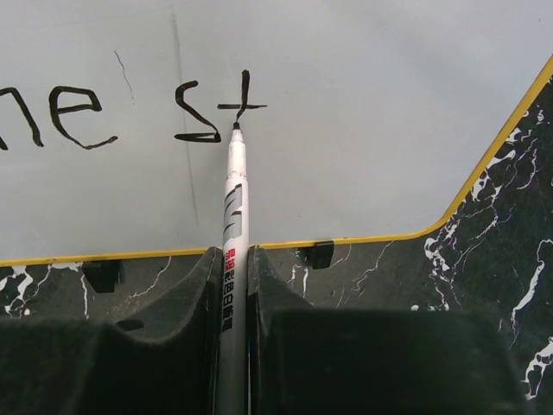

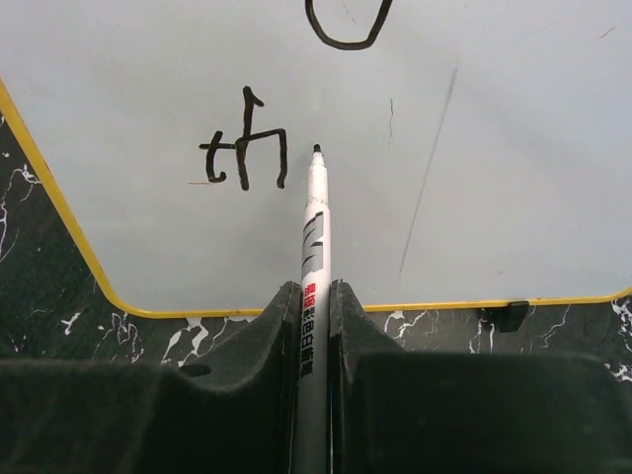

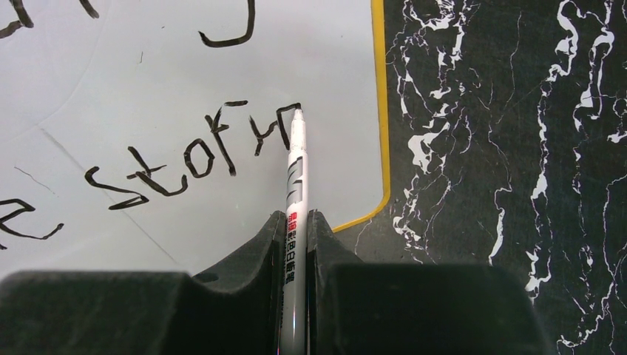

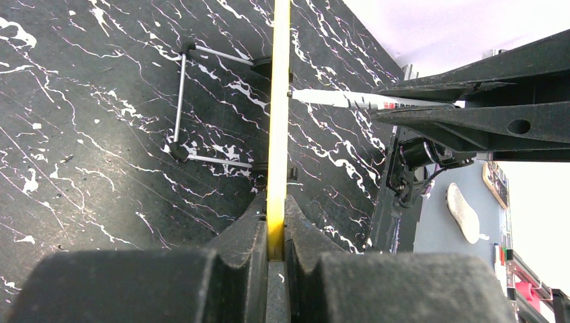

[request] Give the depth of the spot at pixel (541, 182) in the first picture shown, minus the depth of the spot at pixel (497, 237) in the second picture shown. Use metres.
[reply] 0.100
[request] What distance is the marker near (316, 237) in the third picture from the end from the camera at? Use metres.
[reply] 0.149
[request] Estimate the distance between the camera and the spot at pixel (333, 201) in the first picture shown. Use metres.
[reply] 0.229
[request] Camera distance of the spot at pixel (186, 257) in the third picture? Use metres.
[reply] 0.239
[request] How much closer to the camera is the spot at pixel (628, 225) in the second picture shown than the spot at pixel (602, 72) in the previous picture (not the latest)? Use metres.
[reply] 0.109
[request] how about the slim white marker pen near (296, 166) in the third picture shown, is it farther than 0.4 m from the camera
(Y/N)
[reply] N
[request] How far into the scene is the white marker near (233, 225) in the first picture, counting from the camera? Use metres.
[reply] 0.145
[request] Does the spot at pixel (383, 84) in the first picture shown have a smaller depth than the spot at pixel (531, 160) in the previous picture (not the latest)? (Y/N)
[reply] Y
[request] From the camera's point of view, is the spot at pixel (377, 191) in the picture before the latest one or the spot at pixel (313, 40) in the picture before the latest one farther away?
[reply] spot at pixel (377, 191) in the picture before the latest one
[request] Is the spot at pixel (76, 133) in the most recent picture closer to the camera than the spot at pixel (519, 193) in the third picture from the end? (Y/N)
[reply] N
